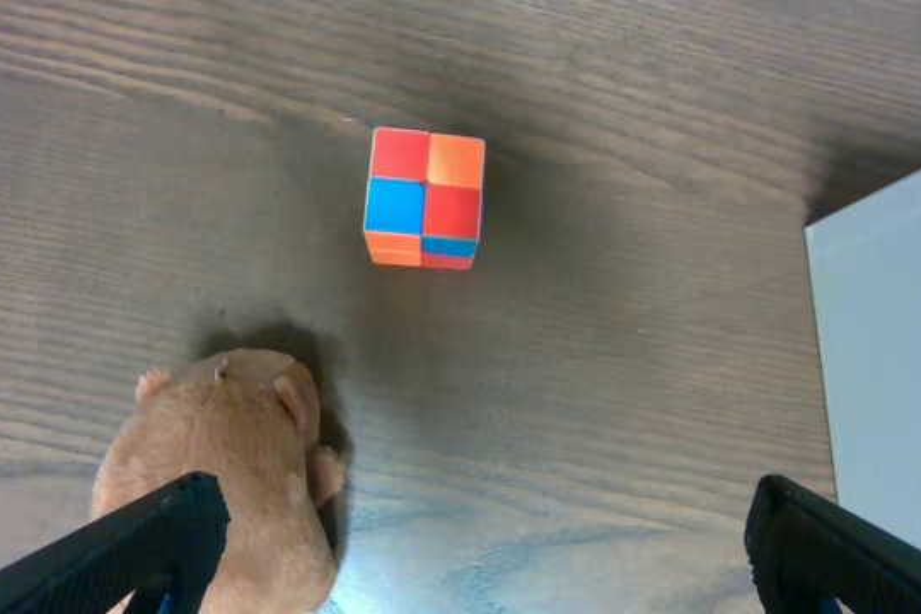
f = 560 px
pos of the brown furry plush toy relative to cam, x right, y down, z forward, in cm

(-8.8, 3.8, 19.1)

